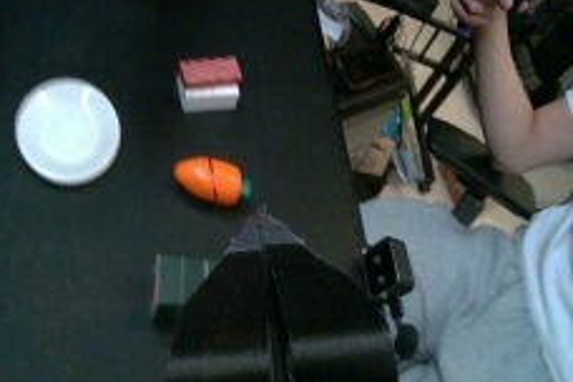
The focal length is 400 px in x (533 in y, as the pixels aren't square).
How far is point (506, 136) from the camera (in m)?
0.718
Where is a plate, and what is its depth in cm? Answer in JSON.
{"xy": [66, 129], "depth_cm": 40.3}
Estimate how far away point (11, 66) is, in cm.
41.7
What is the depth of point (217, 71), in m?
0.473
